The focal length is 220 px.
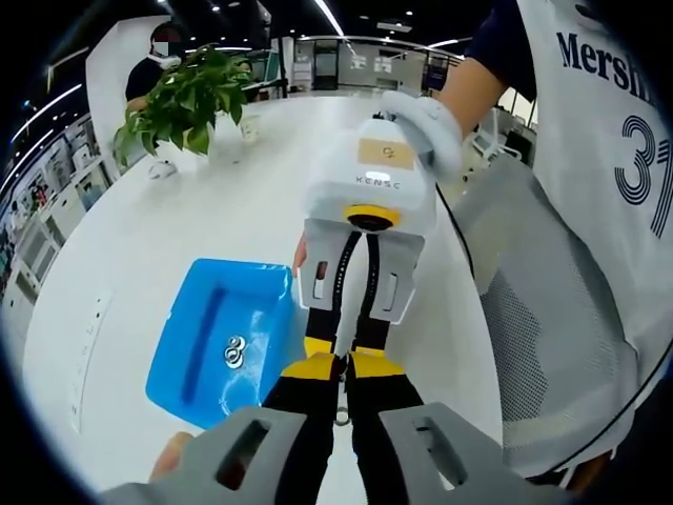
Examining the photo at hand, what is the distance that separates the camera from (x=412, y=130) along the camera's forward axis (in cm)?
9.6

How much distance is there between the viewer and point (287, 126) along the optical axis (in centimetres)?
72.8

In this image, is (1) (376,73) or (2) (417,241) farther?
(1) (376,73)

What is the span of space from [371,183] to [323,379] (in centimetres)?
8.5

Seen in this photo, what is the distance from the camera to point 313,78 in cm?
467.0

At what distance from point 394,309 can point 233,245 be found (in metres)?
0.258

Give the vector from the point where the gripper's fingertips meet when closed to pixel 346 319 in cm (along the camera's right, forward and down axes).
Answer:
(0.3, 12.0, 1.4)

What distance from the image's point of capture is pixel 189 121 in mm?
349

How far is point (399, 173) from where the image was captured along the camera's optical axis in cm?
8.9

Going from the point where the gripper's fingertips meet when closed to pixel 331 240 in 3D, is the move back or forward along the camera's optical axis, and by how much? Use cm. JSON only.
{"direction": "forward", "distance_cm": 3.9}

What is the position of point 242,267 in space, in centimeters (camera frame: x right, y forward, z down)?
(-10.3, 21.8, 1.6)

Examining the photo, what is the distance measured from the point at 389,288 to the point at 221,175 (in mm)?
500

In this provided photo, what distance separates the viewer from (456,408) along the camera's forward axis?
0.527 feet

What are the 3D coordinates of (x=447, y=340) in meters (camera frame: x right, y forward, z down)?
(0.121, 0.215, 0.099)

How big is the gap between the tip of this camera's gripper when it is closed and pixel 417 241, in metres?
0.090

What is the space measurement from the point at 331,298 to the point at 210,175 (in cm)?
50.3

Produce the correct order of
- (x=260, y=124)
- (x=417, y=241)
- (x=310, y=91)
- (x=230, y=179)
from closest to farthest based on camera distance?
(x=417, y=241)
(x=230, y=179)
(x=260, y=124)
(x=310, y=91)

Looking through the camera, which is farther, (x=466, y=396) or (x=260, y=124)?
(x=260, y=124)

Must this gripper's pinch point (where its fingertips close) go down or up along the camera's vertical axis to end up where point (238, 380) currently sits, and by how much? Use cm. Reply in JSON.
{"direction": "down", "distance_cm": 6.9}

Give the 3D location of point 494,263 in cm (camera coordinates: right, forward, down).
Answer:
(24.2, 28.7, 1.7)

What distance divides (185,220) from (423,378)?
0.455 m

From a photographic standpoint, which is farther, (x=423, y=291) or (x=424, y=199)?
(x=423, y=291)

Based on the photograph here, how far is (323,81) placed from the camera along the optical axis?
186.36 inches

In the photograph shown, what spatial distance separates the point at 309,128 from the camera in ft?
2.285

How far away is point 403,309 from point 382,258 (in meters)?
0.039

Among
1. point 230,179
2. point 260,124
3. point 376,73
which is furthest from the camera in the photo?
point 376,73

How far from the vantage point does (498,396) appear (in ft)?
0.526
